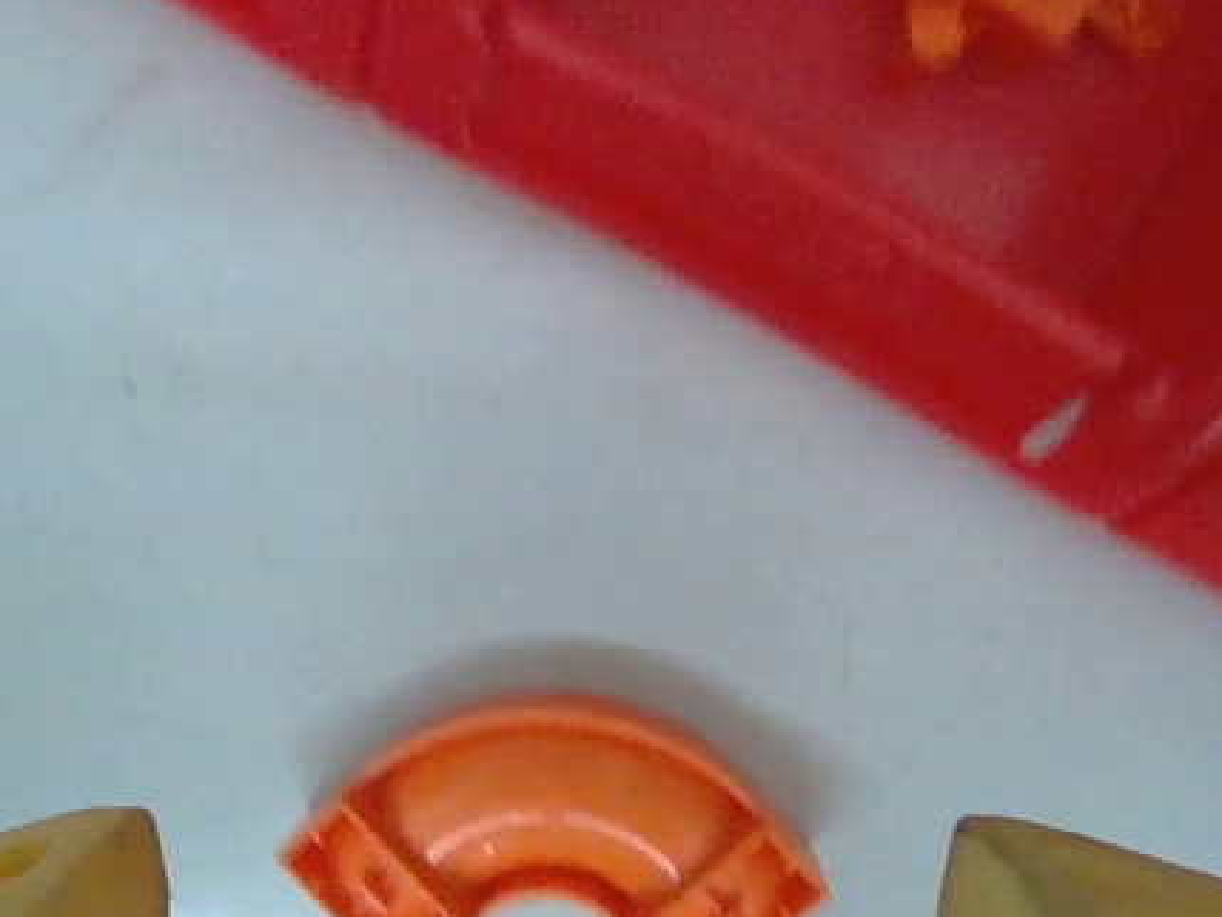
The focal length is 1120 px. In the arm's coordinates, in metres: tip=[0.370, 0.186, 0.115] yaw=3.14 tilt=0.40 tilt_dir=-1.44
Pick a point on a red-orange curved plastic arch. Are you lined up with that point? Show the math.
Red-orange curved plastic arch: at (576, 795)
Spot straight below the gripper: (588, 623)
Offset right in the image ~ -0.002 m
Offset up in the image ~ -0.027 m
Image right, in the arm's axes = (cos(yaw), sin(yaw)) = (cos(3.14), sin(3.14)) = (-1.000, 0.002)
Image up, in the arm's axes = (-sin(yaw), cos(yaw)) = (-0.002, -1.000)
Move = offset right * image right + offset up * image up = -0.002 * (-1.000, 0.002) + (-0.027) * (-0.002, -1.000) = (0.002, 0.027) m
Goal = tip + move = (0.370, 0.186) + (0.002, 0.027) = (0.372, 0.213) m
Distance to move = sqrt(0.002**2 + 0.027**2) = 0.027 m
Lined up (within 0.02 m)? 0.027 >= 0.02, so no
